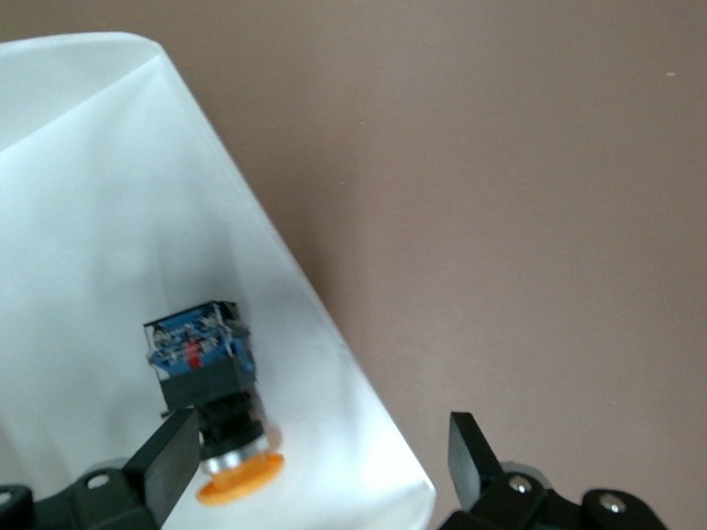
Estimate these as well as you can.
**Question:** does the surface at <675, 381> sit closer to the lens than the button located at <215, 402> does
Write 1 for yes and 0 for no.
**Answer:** 0

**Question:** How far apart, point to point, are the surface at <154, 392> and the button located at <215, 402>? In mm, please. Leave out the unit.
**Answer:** 54

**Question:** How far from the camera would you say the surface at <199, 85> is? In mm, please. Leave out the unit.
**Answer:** 438

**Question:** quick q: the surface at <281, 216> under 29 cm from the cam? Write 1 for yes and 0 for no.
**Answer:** 0

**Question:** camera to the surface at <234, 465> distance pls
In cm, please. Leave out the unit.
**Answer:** 17.8

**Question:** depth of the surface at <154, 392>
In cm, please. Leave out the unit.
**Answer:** 21.4

